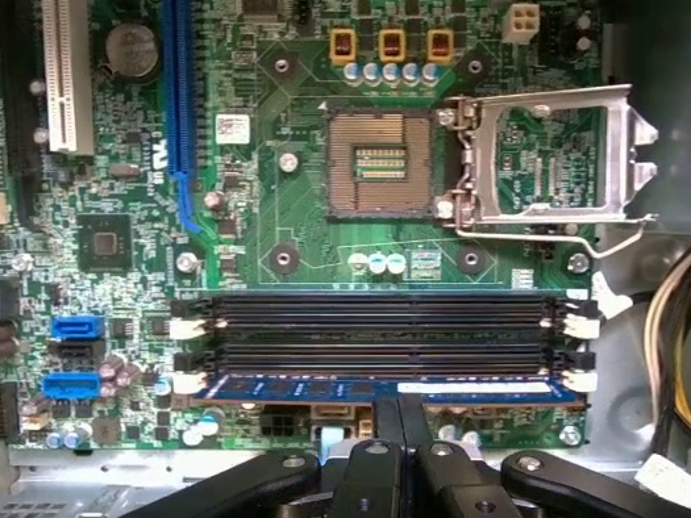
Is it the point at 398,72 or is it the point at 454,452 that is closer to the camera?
the point at 454,452

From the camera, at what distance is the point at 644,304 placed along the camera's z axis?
0.215m

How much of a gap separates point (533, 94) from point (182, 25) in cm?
13.2

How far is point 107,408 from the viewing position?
217 mm

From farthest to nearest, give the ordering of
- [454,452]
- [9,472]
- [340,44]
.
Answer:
[9,472] → [340,44] → [454,452]

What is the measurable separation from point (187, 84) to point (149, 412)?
0.133m

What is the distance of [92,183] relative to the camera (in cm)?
21.0

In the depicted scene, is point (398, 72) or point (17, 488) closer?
point (398, 72)

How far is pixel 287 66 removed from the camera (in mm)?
204

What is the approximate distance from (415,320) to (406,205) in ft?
0.149

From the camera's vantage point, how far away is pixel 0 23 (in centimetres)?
20.1

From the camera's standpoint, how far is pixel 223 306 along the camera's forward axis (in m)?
0.207

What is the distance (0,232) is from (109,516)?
12.2 cm

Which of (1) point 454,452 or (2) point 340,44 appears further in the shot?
(2) point 340,44

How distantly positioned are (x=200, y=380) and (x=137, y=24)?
13.8cm

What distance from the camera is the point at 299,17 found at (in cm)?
19.7

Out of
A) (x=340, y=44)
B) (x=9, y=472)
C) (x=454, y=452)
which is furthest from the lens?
(x=9, y=472)

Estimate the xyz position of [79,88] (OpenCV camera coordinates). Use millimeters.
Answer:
(-99, -64, 198)

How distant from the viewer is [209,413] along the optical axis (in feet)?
0.704

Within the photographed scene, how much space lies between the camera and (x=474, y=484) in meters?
0.099

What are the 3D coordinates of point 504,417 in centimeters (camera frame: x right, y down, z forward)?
(6.6, 6.6, 21.3)

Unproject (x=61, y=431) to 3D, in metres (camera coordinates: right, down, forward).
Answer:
(-0.119, 0.073, 0.218)

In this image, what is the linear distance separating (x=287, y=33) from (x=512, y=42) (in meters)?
0.087
